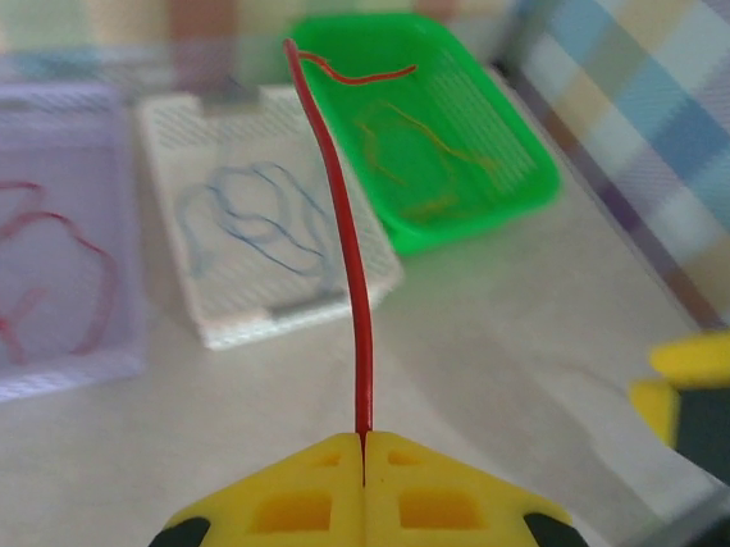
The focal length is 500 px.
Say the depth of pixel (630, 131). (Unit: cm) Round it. 78
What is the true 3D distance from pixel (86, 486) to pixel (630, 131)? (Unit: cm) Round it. 85
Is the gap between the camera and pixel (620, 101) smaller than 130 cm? yes
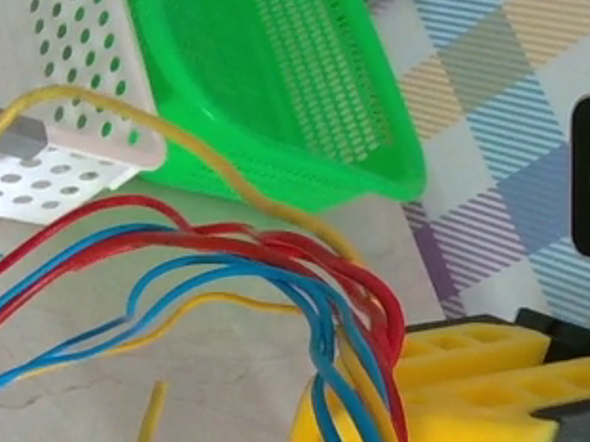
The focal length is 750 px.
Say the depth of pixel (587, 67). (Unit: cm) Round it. 75
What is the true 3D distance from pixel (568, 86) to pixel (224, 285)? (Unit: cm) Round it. 46
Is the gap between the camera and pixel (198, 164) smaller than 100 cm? yes
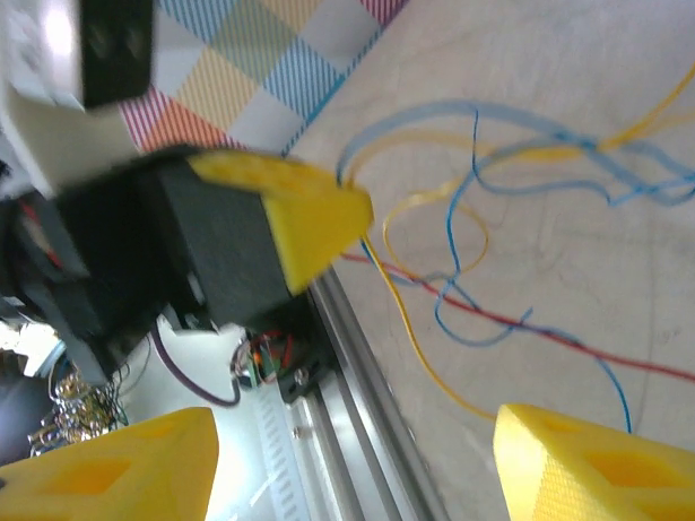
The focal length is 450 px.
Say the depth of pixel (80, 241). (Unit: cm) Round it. 13
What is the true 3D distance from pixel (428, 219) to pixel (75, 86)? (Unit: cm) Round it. 30
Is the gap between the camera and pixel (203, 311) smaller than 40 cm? yes
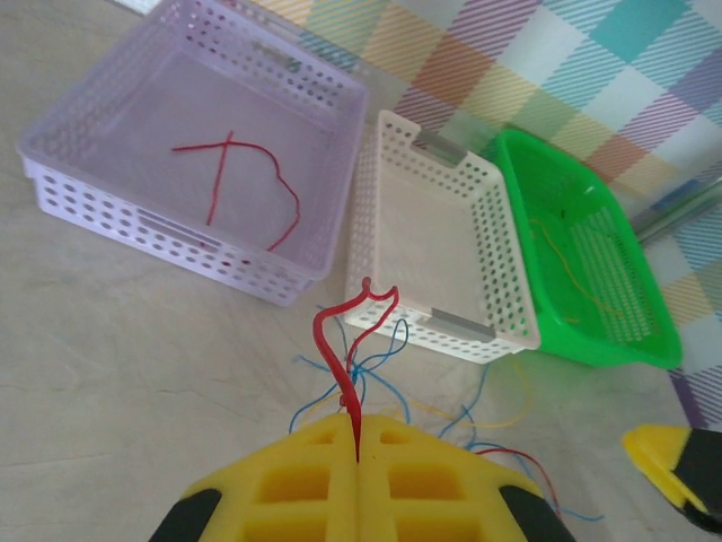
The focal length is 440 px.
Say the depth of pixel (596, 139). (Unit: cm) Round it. 74
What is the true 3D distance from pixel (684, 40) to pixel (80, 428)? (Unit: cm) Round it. 84
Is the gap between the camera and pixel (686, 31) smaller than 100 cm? yes
